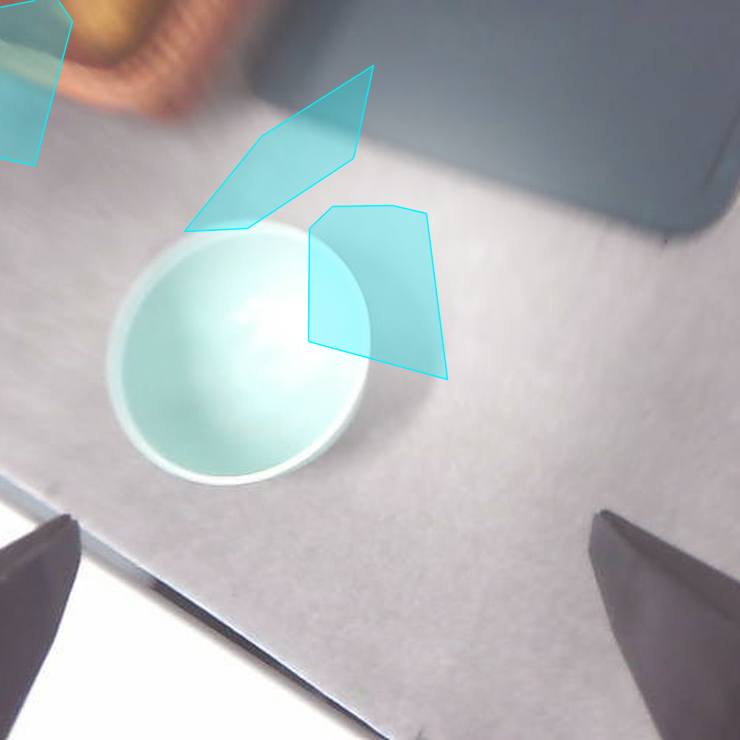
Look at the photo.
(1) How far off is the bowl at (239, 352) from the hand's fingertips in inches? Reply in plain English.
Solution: I estimate 9.4 in.
